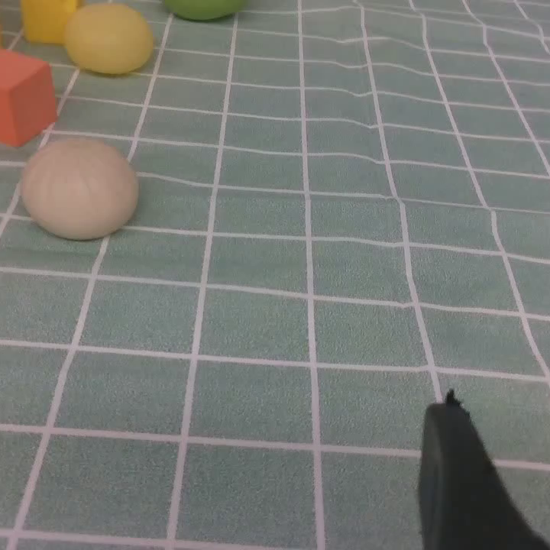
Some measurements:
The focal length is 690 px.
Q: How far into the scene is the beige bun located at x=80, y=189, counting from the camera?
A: That's 30.5 cm.
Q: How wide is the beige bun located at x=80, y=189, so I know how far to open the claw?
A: Best guess: 5.2 cm.
